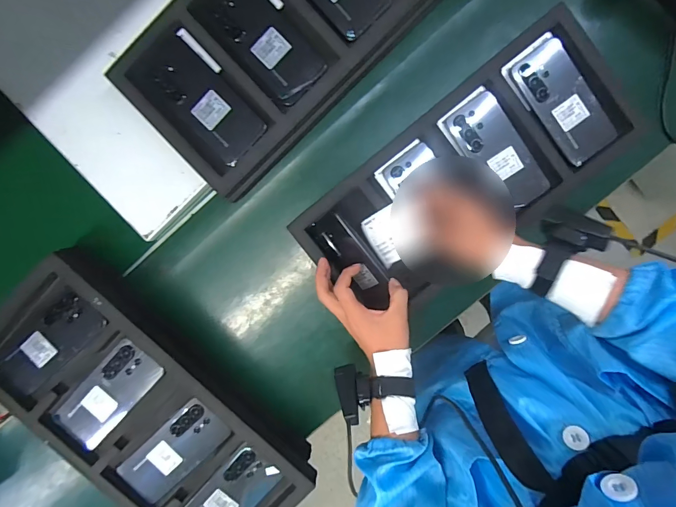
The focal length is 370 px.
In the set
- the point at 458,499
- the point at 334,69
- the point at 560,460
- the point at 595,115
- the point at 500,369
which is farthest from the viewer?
the point at 595,115

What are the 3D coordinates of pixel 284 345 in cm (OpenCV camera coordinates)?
(-8.9, 15.3, 61.7)

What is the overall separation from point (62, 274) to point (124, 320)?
0.10 m

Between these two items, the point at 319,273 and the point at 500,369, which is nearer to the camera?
the point at 500,369

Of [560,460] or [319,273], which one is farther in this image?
[319,273]

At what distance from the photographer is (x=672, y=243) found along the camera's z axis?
132.2 cm

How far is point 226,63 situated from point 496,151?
1.293ft

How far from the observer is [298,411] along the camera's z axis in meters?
0.62

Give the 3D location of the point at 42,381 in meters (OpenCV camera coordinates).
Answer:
(-0.424, 0.184, 0.533)

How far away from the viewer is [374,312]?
483 mm

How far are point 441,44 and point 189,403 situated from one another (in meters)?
0.62

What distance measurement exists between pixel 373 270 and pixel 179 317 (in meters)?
0.30

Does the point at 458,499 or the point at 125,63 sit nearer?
the point at 458,499

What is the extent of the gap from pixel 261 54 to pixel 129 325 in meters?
0.40

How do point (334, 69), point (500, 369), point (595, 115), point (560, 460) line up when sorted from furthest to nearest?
point (595, 115), point (334, 69), point (500, 369), point (560, 460)

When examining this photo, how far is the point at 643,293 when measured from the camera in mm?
343

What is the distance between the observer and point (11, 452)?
659mm

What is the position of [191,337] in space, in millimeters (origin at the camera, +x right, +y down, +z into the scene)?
(-222, 128, 565)

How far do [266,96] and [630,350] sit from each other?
49.3 cm

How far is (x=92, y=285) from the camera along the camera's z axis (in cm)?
49.8

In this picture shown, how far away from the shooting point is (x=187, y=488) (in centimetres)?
55.1

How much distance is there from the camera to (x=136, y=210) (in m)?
0.56

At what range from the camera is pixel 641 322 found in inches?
13.41
